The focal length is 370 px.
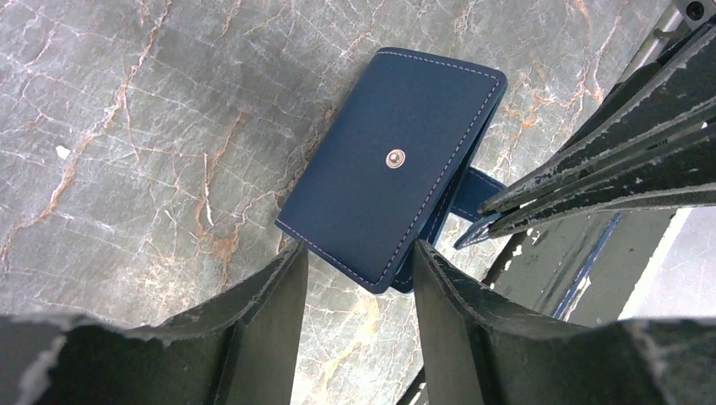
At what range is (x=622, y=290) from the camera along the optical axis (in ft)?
0.923

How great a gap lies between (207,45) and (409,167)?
4.48 inches

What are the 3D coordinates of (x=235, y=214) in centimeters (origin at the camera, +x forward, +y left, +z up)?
(18.0, 6.3, -0.5)

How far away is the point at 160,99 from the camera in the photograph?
167 millimetres

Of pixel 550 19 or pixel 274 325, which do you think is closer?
pixel 274 325

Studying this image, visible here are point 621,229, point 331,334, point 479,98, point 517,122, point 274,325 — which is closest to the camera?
point 274,325

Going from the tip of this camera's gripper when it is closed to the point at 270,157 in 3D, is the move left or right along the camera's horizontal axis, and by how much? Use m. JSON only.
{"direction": "left", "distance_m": 0.045}

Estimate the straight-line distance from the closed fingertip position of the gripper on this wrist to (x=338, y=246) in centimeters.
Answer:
1.0

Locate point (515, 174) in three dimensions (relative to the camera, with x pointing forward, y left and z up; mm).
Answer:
(245, -102, 20)

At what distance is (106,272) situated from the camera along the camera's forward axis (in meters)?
0.160

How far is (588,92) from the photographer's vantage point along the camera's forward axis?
27.0 cm

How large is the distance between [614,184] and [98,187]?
0.192 meters

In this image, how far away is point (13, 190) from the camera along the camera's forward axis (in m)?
0.148

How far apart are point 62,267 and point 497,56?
26.3cm

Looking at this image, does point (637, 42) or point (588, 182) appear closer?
point (588, 182)

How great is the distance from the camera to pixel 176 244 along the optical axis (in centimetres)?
17.0

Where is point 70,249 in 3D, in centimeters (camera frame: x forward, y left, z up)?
(15.5, 12.6, -2.0)

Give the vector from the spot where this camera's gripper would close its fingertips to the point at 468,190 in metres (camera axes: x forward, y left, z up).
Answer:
(0.003, -0.046, 0.024)

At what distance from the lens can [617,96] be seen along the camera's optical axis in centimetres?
12.3

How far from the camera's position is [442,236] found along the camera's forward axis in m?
0.223

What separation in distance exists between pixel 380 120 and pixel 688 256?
32.2 centimetres

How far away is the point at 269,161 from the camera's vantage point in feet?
0.609

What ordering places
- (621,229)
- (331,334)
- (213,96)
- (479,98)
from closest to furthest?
(479,98) → (213,96) → (331,334) → (621,229)

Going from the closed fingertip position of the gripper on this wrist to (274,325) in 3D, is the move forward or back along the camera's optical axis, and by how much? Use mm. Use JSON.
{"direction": "back", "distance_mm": 59}

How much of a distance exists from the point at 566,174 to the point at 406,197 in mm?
62

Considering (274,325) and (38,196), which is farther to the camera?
(38,196)

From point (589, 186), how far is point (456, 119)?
66 millimetres
